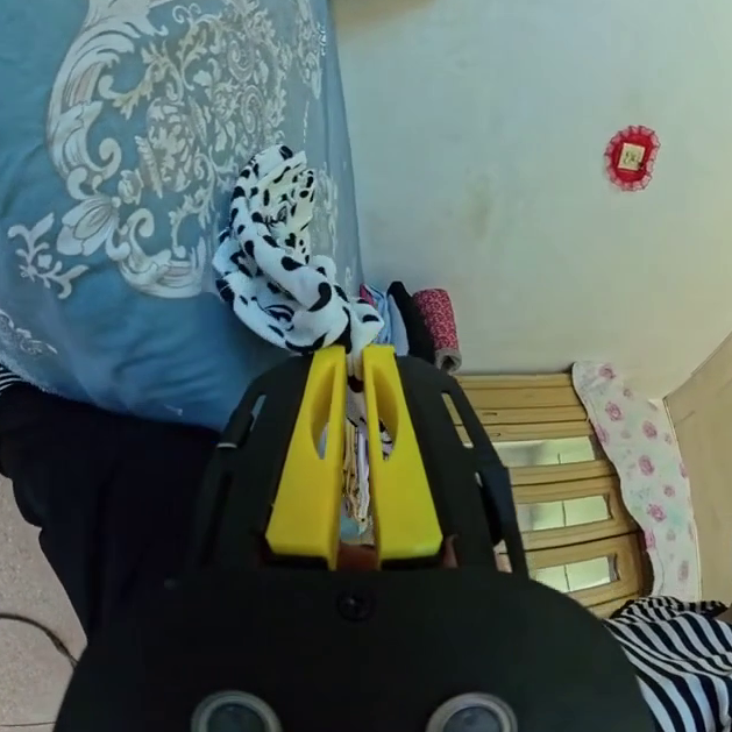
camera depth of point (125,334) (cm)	22
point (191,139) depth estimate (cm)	23
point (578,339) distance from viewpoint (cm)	208
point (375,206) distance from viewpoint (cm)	134
